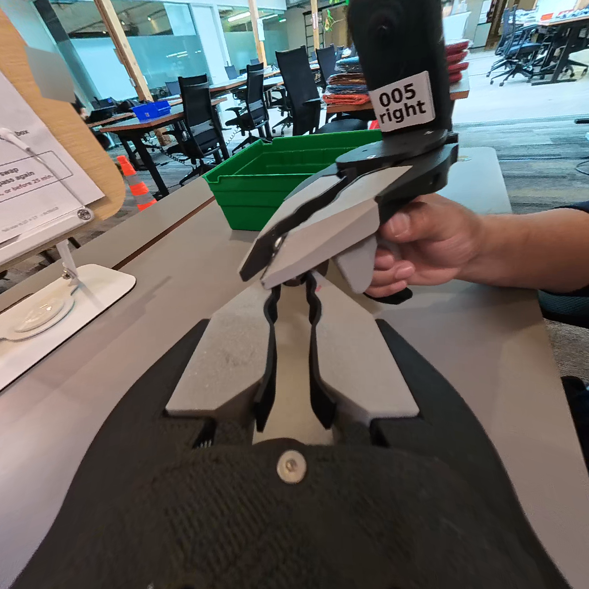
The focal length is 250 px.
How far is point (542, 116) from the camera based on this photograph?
119.70 inches

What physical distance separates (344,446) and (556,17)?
716.3 cm

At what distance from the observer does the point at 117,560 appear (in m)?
0.039

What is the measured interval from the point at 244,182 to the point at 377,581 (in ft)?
1.353

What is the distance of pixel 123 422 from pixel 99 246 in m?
0.589

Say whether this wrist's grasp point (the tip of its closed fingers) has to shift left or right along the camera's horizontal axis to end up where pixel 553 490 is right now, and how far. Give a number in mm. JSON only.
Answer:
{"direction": "right", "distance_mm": 162}

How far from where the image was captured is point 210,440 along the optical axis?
6.2 centimetres

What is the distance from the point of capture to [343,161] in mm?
172

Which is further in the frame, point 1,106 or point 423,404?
point 1,106

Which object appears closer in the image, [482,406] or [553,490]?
[553,490]

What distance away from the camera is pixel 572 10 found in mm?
3962

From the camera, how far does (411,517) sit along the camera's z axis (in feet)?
0.142

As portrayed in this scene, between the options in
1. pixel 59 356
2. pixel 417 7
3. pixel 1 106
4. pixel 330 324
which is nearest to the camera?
pixel 330 324

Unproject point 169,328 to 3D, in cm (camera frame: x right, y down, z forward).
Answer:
(-15.6, 4.2, 30.9)

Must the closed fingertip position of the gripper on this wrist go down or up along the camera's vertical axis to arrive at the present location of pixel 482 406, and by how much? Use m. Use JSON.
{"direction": "down", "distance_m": 0.103}

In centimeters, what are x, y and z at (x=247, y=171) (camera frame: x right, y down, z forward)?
(-9.6, -25.0, 50.4)

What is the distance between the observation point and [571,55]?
14.830ft

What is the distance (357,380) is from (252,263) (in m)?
0.078

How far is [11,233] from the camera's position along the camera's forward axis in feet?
0.811

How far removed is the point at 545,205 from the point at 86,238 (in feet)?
12.760

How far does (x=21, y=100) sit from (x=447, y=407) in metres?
0.436

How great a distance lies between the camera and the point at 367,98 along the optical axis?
4.470 feet

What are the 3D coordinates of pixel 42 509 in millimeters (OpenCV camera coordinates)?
(-192, 164, 189)

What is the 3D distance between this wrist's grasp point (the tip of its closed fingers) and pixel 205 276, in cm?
26.0

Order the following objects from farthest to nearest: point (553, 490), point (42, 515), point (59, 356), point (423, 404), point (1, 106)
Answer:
point (59, 356) > point (1, 106) > point (42, 515) > point (553, 490) > point (423, 404)

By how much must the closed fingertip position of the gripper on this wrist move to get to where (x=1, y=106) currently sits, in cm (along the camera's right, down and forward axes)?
(-28.7, -17.0, 9.1)

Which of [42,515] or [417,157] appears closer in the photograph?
[417,157]
